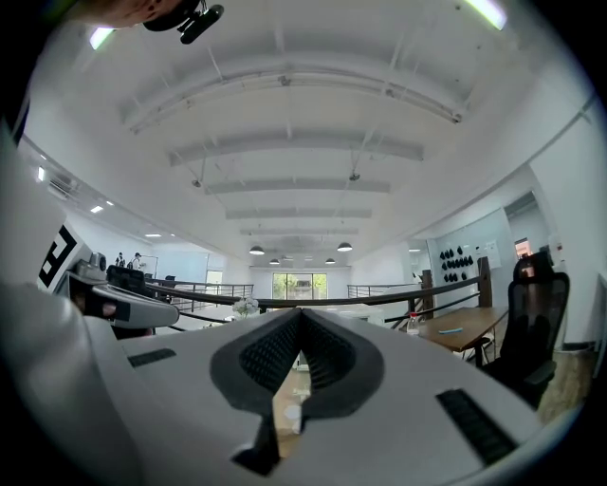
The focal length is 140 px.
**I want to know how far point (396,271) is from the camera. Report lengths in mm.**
3850

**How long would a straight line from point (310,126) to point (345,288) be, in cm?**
648.9

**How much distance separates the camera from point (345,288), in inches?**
258.8

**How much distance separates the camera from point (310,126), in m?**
2.127

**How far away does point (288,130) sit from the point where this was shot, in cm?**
212.6

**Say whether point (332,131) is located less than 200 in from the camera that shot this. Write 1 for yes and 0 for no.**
1

